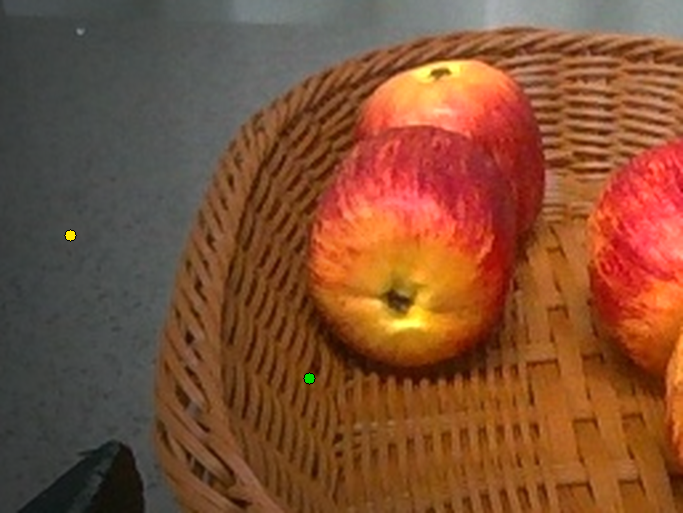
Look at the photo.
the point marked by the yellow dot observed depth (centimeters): 45.3
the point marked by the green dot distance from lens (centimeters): 32.6
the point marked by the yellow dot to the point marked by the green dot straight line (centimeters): 16.9
